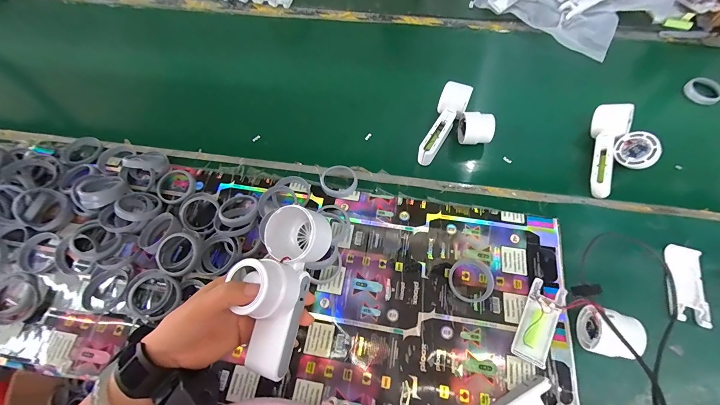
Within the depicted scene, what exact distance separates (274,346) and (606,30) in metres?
0.845

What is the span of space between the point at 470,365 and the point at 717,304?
0.343m

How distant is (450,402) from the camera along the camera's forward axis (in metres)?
0.373

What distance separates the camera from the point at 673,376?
0.382m

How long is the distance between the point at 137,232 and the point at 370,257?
14.06 inches

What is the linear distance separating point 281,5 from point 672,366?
93.3 centimetres

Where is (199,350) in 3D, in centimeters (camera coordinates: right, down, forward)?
(-14.7, 13.6, 28.5)

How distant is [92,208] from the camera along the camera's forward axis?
47.4 centimetres

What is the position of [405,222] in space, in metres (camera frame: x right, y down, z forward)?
(0.070, 0.030, 0.479)

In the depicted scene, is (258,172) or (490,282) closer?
(490,282)

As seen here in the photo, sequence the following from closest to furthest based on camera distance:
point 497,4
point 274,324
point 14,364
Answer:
point 274,324
point 14,364
point 497,4

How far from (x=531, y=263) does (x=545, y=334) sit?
98mm

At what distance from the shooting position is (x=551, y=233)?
46.5 centimetres

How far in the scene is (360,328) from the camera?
0.415 m

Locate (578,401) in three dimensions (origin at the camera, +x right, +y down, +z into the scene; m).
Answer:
(0.260, 0.236, 0.370)

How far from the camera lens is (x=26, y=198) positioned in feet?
1.590

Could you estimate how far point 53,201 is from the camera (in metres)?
0.503

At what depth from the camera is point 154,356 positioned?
10.80 inches

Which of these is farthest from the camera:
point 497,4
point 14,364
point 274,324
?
point 497,4

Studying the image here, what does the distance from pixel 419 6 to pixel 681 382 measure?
802mm

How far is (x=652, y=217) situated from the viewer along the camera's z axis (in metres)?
0.471

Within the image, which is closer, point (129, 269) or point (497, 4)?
point (129, 269)

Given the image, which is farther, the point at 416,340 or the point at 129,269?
the point at 129,269
